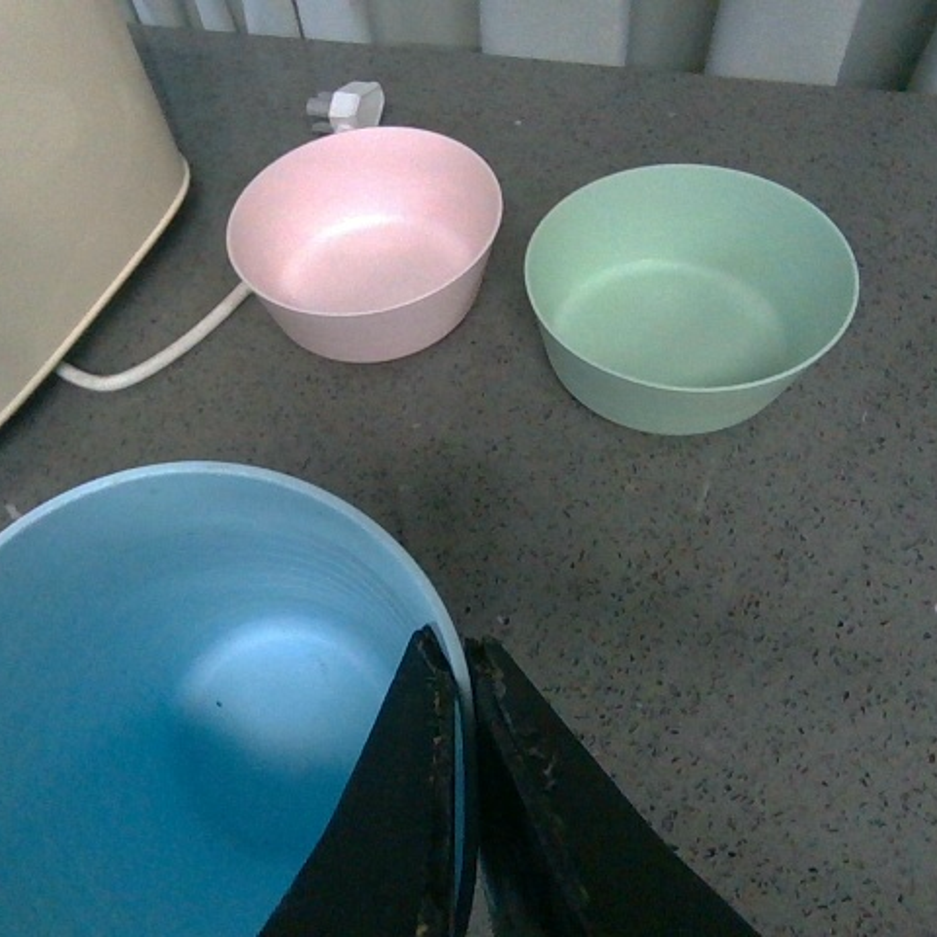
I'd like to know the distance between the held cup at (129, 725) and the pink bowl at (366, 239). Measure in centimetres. 28.7 centimetres
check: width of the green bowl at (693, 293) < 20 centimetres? yes
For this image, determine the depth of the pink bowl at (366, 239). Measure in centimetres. 37.6 centimetres
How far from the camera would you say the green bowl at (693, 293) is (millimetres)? 331 millimetres
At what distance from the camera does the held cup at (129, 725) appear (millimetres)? 143 millimetres
